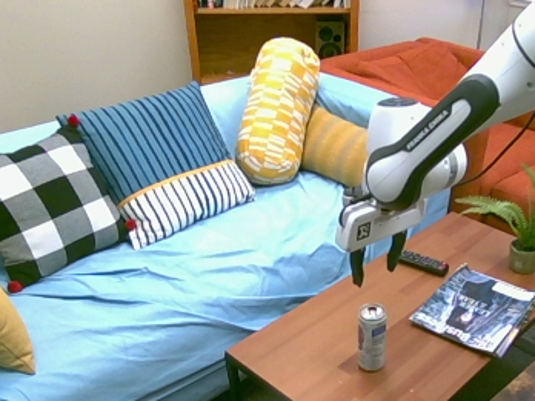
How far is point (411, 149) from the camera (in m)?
0.861
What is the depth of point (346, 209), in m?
1.033
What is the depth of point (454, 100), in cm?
80.1
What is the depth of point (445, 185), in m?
0.956
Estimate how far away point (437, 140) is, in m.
0.833
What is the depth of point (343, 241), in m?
1.060
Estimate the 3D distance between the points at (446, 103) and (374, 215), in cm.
29.7
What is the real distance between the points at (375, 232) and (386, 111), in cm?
22.1
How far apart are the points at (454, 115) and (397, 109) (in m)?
0.175
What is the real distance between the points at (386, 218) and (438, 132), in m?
0.290
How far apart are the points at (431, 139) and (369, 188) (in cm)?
13.1
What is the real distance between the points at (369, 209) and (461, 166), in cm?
17.7
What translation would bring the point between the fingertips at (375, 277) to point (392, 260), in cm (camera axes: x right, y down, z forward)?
3.3, -3.3, 0.6
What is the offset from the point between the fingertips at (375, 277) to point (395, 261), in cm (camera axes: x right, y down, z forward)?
3.9, -3.0, 0.3
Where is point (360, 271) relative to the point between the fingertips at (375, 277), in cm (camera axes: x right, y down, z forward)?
-3.1, -1.1, -6.0
